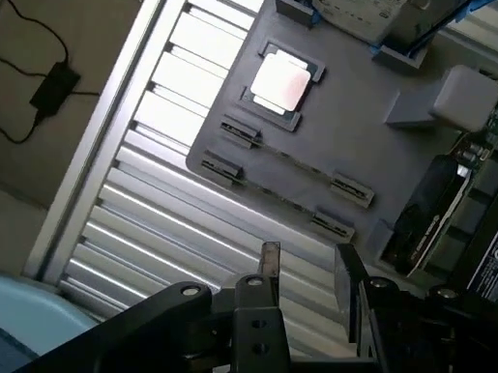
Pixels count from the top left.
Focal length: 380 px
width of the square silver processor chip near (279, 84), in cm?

Close to 4.2 cm.

